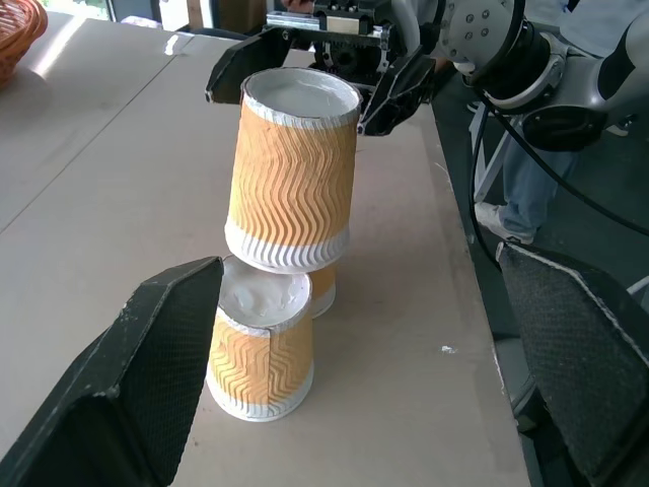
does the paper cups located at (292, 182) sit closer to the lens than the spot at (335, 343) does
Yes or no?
yes

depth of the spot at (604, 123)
Somewhere near 31.1 cm.

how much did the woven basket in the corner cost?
i can't tell its price from a photo.

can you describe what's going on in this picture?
a robot gripper is holding an orange and white cup with a wavy ridged texture above a table, with similar cups below it. the dark jaws of another gripper frame the view at the bottom left and right. part of a woven basket sits in the top left corner, and someone's leg and shoe show in the background.

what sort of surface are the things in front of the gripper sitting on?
a plain greyish-brown tabletop

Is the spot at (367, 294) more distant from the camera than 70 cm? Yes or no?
no

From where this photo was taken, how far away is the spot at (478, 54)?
It's about 28.9 cm away.

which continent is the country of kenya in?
africa

